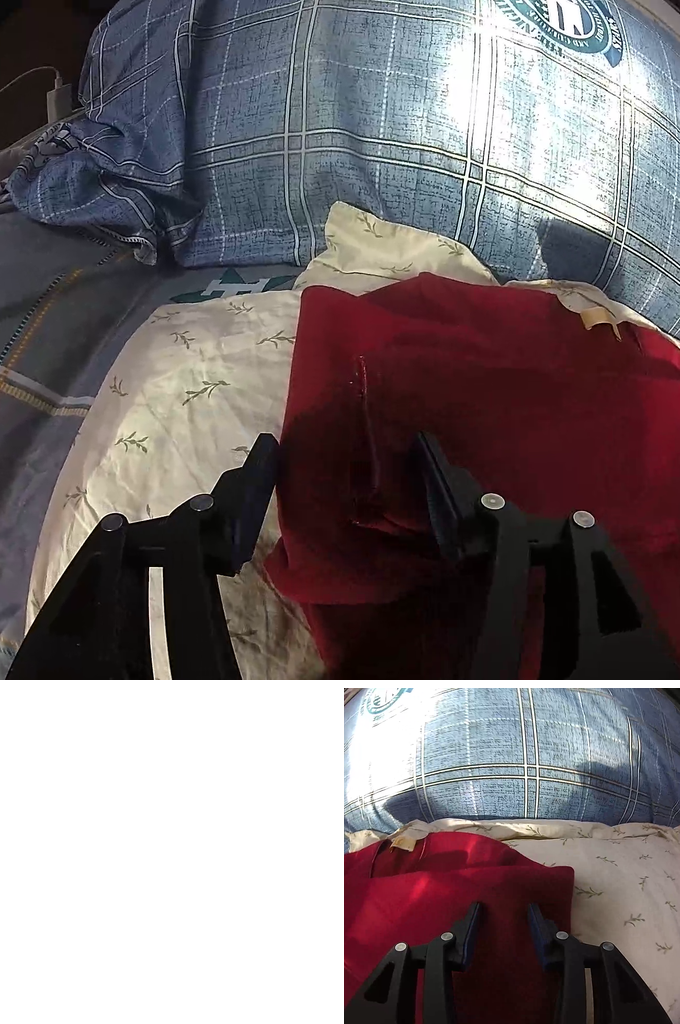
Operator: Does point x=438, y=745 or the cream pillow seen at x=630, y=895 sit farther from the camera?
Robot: That's point x=438, y=745.
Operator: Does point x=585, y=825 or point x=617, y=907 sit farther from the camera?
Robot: That's point x=585, y=825.
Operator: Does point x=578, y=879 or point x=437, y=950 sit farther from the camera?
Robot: That's point x=578, y=879.
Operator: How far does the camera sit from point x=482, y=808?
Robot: The camera is 0.21 m from point x=482, y=808.
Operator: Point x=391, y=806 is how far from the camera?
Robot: Around 0.20 m.
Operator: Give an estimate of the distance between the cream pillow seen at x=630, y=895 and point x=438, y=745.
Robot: Roughly 0.28 m in a straight line.
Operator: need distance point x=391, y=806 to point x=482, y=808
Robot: Roughly 0.16 m.
